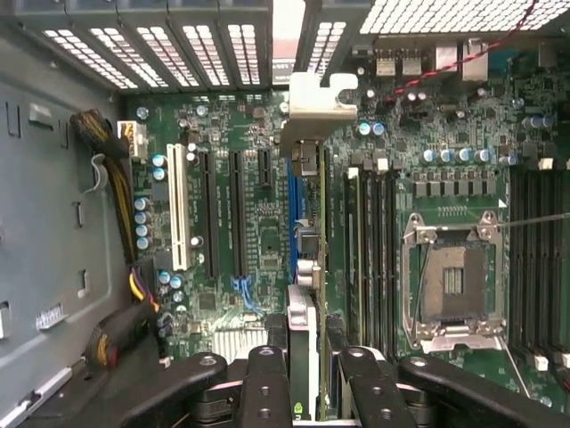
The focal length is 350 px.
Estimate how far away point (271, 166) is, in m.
0.248
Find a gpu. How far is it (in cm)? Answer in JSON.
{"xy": [304, 331], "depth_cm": 12.9}
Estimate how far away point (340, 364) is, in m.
0.105
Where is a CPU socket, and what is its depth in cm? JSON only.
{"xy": [455, 281], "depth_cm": 26.0}
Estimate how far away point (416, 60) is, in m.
0.236
